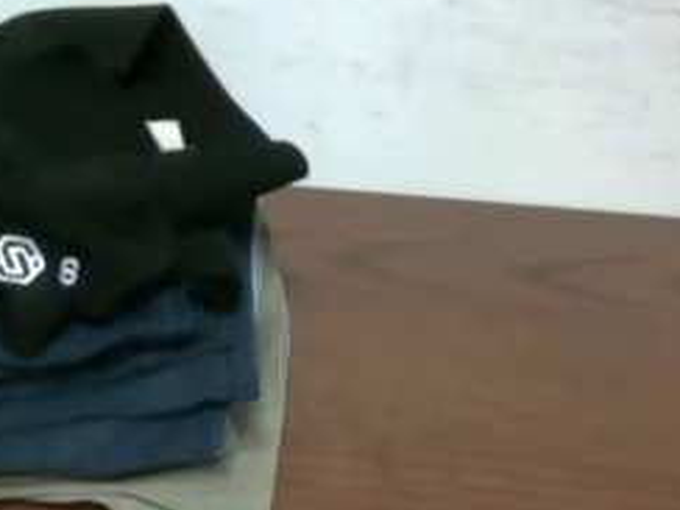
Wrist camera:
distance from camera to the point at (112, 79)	15.4 in
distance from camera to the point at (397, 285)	20.2 in
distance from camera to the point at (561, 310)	19.9 in
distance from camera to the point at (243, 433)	14.5 in
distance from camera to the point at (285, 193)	24.0 in
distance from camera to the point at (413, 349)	17.9 in
